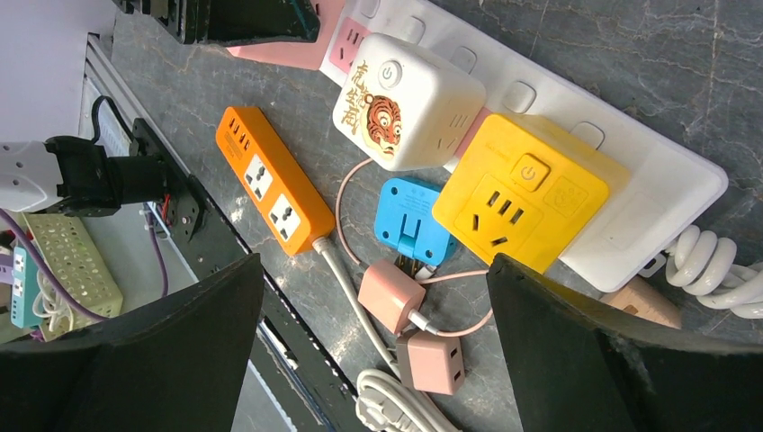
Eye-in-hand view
Looking from the camera, where would a wedge on the yellow cube adapter at [534, 182] stop it from drifting sideways into the power strip at [679, 182], right or left?
[a] left
[b] right
Answer:
b
Which way does the yellow cube adapter at [534, 182] travel if it's shoved inward, toward the photo's middle, right or left?
[a] right
[b] left
Answer:
b
Would you be wrong to say the power strip at [679, 182] is in neither the centre nor the left of the picture?
[a] no
[b] yes
Answer:
a
